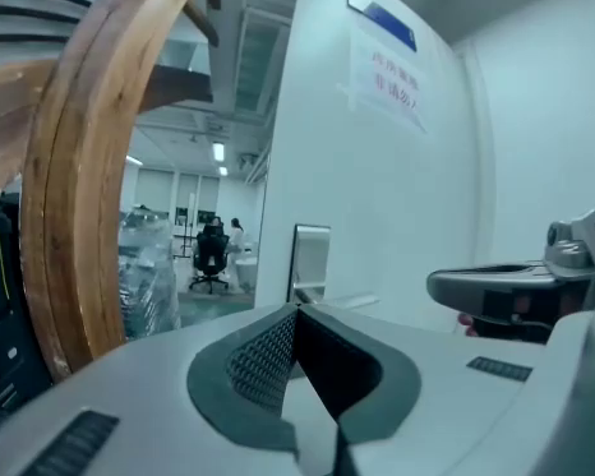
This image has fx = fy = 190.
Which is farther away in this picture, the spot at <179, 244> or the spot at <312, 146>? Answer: The spot at <179, 244>
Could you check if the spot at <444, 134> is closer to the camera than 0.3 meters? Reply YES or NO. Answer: NO
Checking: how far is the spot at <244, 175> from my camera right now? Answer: About 3.30 meters
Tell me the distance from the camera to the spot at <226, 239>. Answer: About 3.01 meters
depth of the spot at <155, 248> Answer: About 0.77 meters
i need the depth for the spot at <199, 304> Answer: About 2.25 meters
